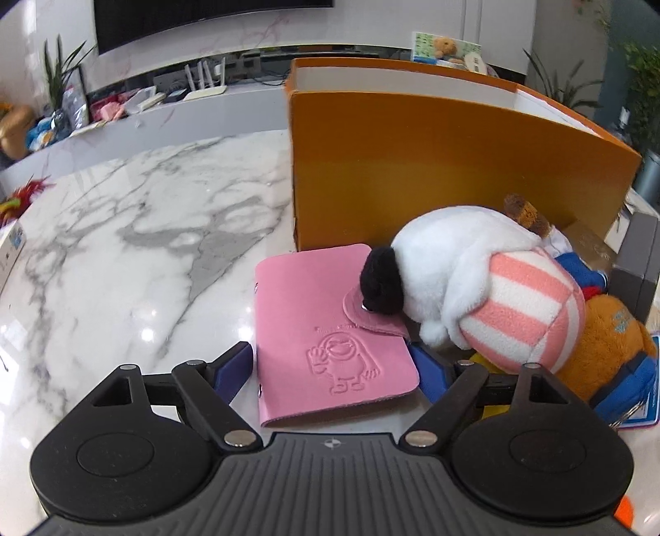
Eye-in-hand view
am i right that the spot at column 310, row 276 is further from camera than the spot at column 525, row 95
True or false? False.
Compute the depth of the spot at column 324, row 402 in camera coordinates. Approximately 121 mm.
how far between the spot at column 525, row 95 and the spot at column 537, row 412 Approximately 361 mm.
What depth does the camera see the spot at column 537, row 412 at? Approximately 61 mm.
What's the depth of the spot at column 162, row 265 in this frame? Approximately 214 mm.
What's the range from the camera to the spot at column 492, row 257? Approximately 116 mm.
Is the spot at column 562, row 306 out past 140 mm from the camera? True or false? False.
